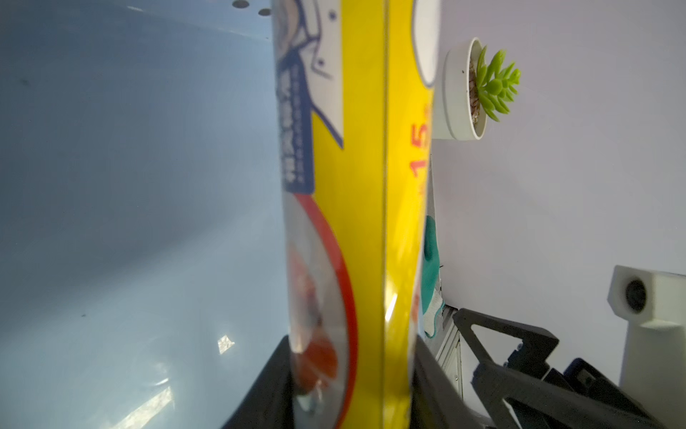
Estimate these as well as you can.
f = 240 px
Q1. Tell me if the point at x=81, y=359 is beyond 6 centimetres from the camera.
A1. Yes.

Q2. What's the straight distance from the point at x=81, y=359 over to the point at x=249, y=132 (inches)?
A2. Around 4.9 inches.

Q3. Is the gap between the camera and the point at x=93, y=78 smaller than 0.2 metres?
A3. Yes.

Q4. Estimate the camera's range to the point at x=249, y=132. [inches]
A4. Around 5.9 inches.

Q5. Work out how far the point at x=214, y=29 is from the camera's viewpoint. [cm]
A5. Around 13.1 centimetres.

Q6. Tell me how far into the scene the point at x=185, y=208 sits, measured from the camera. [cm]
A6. Around 12.4 centimetres.

